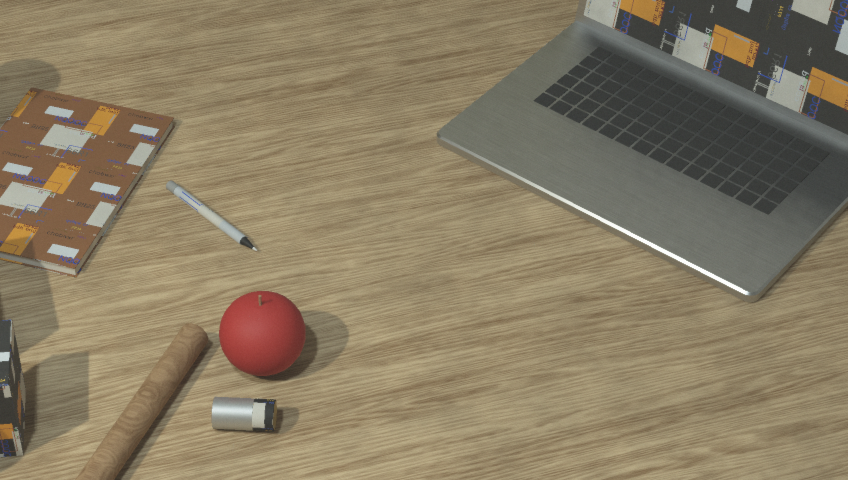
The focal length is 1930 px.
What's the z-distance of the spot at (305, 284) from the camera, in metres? 1.69 m
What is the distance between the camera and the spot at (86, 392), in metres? 1.60 m
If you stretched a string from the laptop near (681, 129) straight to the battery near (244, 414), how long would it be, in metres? 0.54 m
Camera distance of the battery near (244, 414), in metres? 1.55 m
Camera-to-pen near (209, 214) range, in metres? 1.75 m
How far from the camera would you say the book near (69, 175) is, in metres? 1.78 m
